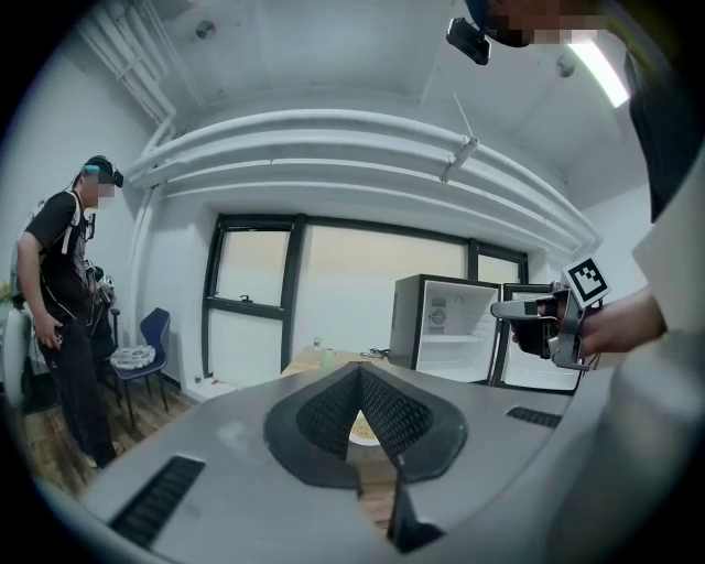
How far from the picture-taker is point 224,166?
947 mm

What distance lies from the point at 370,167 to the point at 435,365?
1.31 metres

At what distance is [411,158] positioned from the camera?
34.64 inches

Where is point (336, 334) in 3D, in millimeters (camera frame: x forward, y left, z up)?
(1381, 160, -451)

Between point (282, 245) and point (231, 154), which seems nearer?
point (231, 154)

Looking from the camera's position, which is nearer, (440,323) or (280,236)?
(440,323)

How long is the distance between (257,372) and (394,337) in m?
1.32

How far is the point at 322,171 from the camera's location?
111.3 centimetres

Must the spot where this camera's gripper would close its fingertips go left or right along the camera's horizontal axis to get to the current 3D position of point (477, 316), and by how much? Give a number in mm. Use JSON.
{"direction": "right", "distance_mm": 599}

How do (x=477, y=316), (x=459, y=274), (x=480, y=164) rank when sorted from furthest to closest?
(x=459, y=274) > (x=480, y=164) > (x=477, y=316)

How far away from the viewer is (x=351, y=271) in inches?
56.48

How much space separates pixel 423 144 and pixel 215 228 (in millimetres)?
1891

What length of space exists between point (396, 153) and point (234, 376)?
2.27m

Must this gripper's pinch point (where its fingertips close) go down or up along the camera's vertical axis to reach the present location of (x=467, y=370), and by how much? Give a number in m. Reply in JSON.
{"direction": "down", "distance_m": 0.383}

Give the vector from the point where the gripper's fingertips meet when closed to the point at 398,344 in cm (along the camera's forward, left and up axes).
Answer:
(65.1, -19.8, -24.8)

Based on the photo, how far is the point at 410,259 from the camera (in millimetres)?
1465

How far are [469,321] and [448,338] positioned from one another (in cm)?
23.3

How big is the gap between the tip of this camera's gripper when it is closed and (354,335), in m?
1.34

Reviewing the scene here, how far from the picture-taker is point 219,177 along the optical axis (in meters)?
1.07

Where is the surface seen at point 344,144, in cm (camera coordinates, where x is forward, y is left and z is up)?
(83.8, 6.7, 82.7)

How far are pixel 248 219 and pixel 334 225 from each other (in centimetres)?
83.5

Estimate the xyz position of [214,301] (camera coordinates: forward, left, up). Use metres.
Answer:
(1.304, 1.342, -0.187)

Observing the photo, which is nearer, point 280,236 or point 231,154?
point 231,154

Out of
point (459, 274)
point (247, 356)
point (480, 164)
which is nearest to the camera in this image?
point (480, 164)

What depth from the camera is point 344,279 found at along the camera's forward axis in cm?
142.6

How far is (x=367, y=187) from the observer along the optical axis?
1.18m

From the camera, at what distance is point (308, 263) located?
4.698ft
